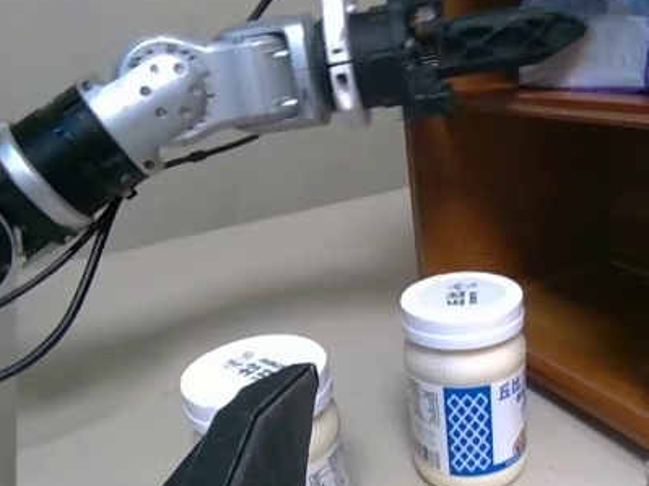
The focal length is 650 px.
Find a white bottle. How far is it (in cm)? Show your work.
Pixel: (464, 317)
Edge pixels: (410, 388), (524, 379)
Apparent span = sqrt((524 - 410)**2 + (388 - 379)**2) = 114 px
True span ~ 5.0 cm
Distance from the camera = focal length * true span / apparent span = 650 * 5.0 / 114 = 28.5 cm
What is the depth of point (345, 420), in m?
0.343
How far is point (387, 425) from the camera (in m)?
0.338
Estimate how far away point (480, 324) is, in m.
0.261
